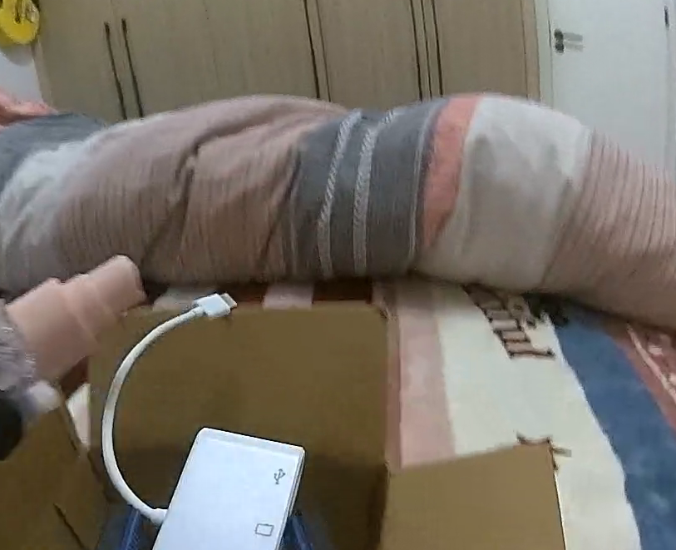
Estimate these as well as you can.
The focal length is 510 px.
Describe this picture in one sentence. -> A white adapter with a short cable is held up in front of an open brown box, with a long striped, fabric-covered bundle behind it and a wall of wooden cabinet doors in the background.
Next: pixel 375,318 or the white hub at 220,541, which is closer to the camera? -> white hub at 220,541
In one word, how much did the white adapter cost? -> Unknown
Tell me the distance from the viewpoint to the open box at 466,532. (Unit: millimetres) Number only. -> 166
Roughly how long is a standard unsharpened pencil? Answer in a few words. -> About 19 centimetres
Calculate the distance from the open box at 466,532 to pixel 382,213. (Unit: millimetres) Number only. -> 426
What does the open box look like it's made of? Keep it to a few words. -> Brown cardboard
